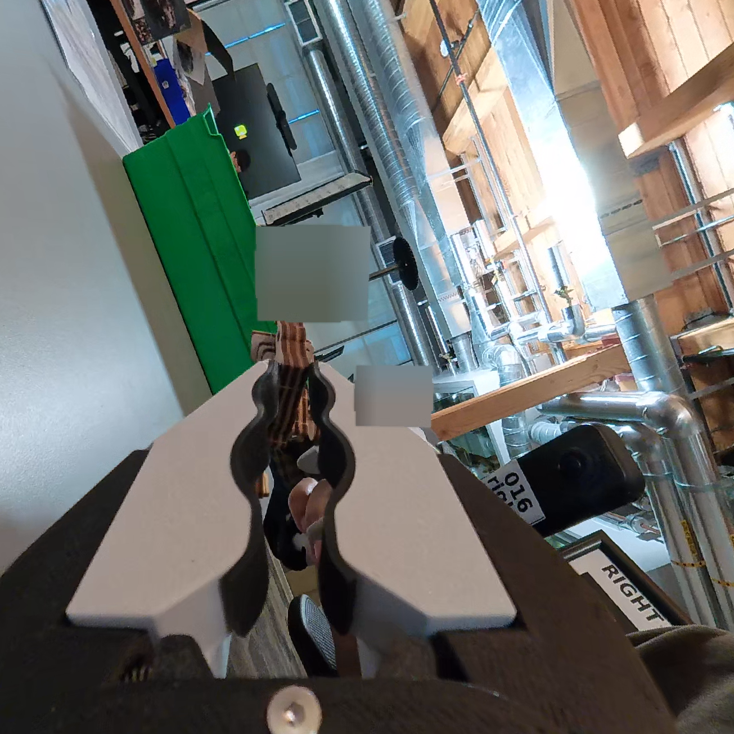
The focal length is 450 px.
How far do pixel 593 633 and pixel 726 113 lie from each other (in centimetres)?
357.0

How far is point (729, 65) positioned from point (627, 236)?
738 millimetres

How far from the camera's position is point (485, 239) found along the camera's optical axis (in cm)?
482.0

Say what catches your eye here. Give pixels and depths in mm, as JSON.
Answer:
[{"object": "green bin", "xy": [194, 241], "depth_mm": 443}]

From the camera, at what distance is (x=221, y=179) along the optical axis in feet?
1.463

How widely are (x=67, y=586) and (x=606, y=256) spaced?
3015mm

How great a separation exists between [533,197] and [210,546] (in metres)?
4.884

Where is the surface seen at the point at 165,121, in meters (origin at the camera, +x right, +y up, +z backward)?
(-1.188, 1.407, -2.610)

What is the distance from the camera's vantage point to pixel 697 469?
2455mm

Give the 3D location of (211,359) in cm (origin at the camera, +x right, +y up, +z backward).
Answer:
(-15.9, 0.6, -43.8)

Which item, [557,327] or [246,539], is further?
[557,327]

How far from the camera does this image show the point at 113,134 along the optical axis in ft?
1.490

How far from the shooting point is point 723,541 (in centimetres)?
245.7

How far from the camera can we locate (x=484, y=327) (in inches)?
193.42

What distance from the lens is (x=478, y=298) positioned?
16.084ft

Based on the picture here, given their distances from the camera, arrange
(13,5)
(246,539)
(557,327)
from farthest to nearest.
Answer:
1. (557,327)
2. (13,5)
3. (246,539)

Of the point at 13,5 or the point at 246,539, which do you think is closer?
the point at 246,539

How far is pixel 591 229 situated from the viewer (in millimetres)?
2763
